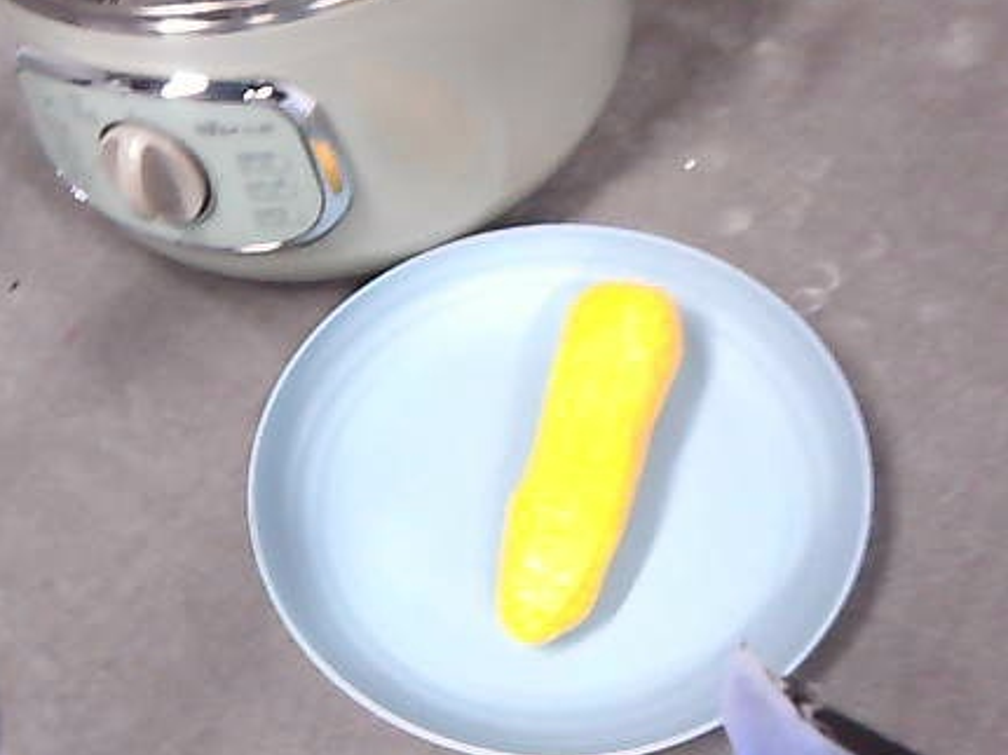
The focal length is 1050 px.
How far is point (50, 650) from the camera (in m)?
0.375
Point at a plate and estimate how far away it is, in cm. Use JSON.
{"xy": [378, 493], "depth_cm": 37.3}
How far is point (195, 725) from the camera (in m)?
0.352
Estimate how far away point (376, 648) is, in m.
0.344
